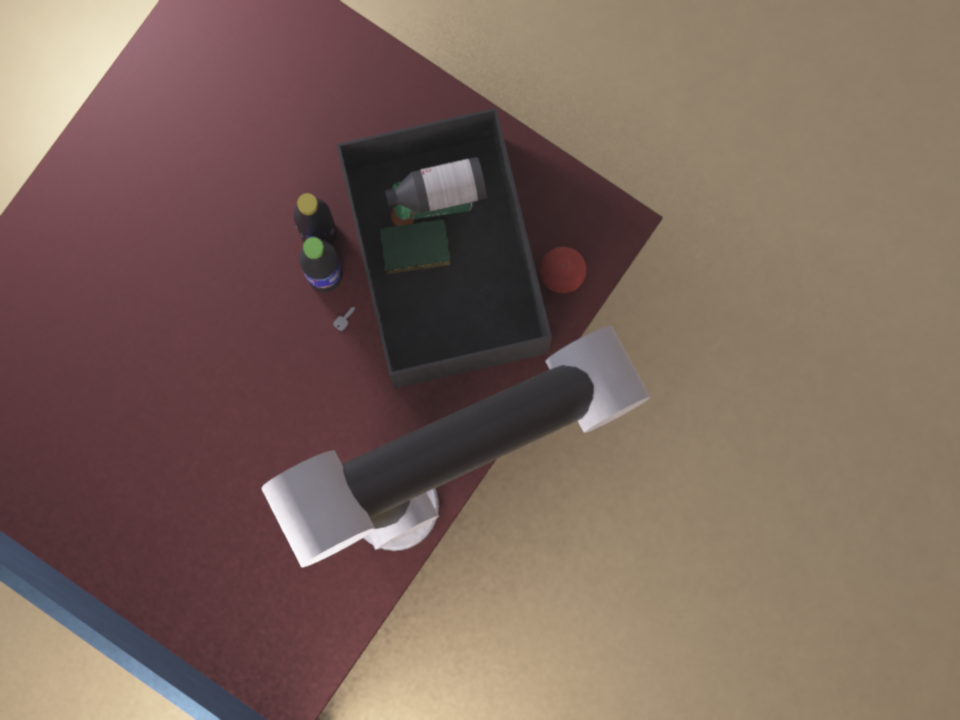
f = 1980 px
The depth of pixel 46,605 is 2.81m.
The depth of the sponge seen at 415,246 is 3.25m.
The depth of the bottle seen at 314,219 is 3.12m.
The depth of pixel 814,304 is 3.90m.
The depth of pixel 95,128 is 3.32m.
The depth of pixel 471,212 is 3.29m.
